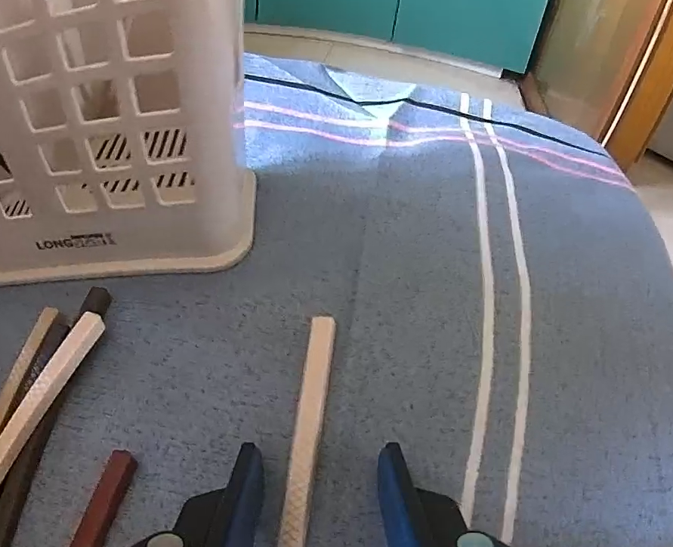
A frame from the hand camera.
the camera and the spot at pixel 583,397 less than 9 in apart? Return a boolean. true
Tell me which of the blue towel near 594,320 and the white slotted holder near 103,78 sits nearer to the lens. The white slotted holder, I think.
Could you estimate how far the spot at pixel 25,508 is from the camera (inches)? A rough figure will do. It's about 4 in away.
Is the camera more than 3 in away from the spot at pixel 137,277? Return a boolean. true
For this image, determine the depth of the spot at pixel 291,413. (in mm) I'd say 129 mm.
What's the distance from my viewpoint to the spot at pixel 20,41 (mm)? Somewhere near 90 mm.
